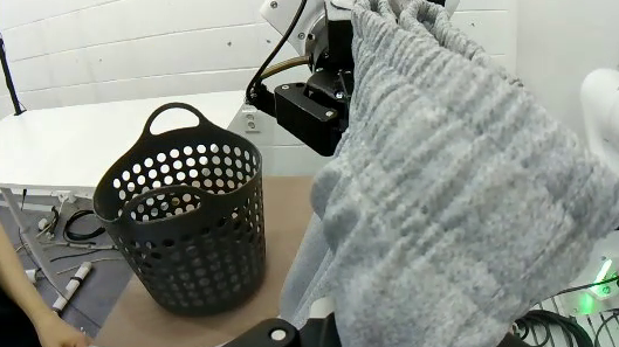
is the pale grey cloth located at 461,206 left or right of the black basket located at 159,203 in this picture? -> right
With an aperture of 11 cm, is the gripper wide enough for the black basket located at 159,203? -> No.
Using the black basket located at 159,203 as the baseline, is the pale grey cloth located at 461,206 closer to the camera or farther from it? -> closer
